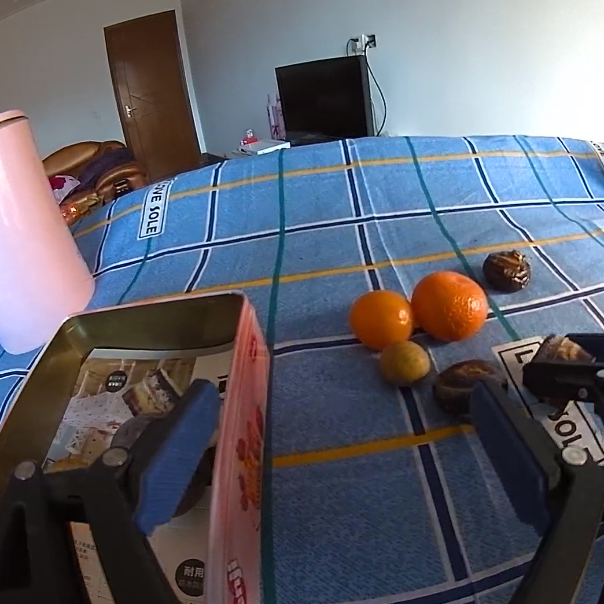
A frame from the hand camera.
| distance the yellow-green fruit @ (402, 363) to the gold metal tray @ (187, 321) | 13.5 cm |
| the yellow-green fruit width (real) | 2.7 cm |
| d(the orange @ (447, 302), the tall pink kettle @ (45, 292)) | 34.0 cm |
| farther object (the tall pink kettle | the orange @ (447, 302)) | the tall pink kettle |
